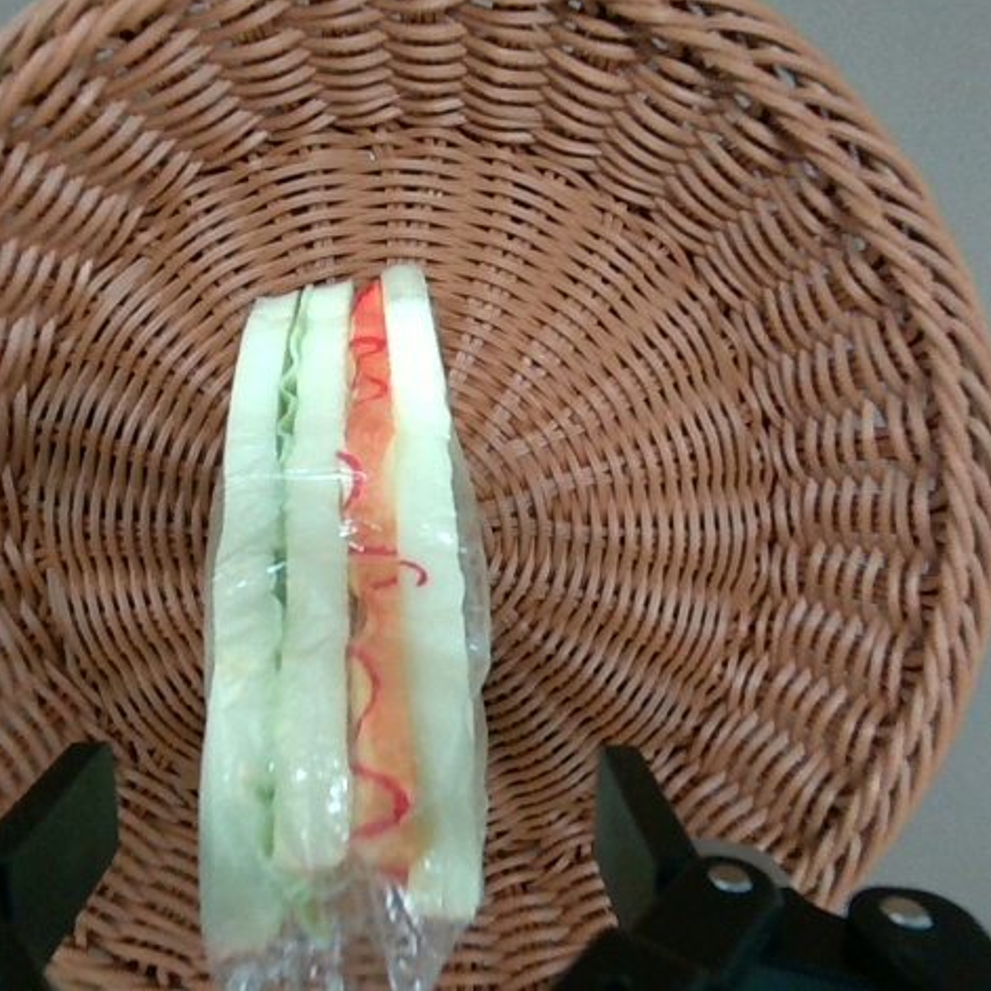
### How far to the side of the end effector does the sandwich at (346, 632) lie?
left: 2 mm

